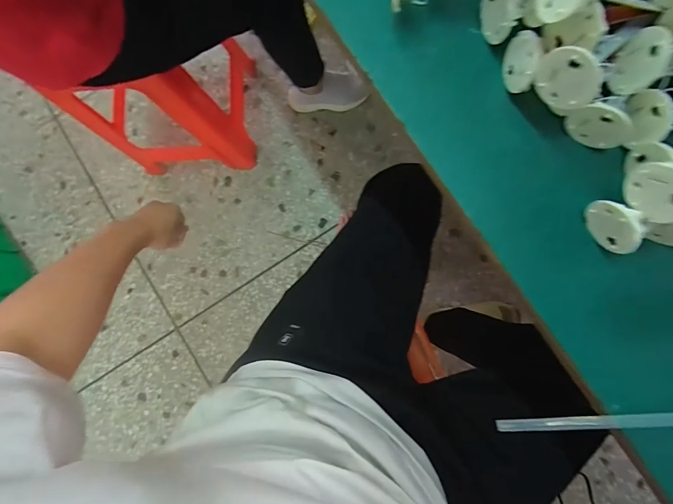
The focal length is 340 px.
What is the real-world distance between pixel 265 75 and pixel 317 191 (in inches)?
16.82

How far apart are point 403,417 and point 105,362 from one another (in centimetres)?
105.5

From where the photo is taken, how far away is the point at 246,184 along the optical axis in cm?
107.6

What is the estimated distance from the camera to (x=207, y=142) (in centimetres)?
89.3

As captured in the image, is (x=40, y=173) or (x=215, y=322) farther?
(x=40, y=173)

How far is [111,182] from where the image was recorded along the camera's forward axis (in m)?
1.120

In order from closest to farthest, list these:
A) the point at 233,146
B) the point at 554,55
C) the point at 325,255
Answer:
the point at 554,55
the point at 325,255
the point at 233,146

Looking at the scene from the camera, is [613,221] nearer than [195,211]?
Yes

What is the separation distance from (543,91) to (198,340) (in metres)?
1.052

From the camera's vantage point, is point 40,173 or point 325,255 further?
point 40,173

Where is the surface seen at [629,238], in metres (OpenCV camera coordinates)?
(0.190, -0.009, 0.221)

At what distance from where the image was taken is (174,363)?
1.051 meters

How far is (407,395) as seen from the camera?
41.8 cm

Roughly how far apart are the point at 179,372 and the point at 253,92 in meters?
0.911

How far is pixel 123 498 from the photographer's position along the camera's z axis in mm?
152

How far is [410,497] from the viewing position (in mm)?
305

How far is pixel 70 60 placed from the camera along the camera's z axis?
0.479m

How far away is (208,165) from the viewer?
109.2 cm

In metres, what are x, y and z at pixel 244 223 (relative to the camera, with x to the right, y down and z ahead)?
(-0.286, -0.090, 1.062)

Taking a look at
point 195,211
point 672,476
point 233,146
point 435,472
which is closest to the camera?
point 672,476

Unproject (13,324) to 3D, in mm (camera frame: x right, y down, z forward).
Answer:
(-268, 61, 283)

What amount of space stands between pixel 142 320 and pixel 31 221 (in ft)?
1.679

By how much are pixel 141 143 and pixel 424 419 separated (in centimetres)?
120.7
